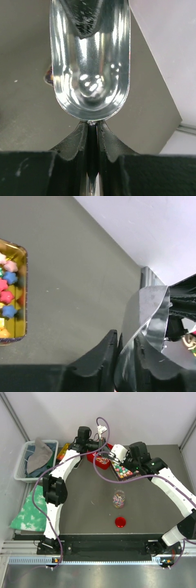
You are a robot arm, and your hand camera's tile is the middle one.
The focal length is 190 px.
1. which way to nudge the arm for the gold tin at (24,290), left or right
Left for the gold tin at (24,290).
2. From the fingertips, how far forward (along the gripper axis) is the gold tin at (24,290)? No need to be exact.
Around 6 in to go.
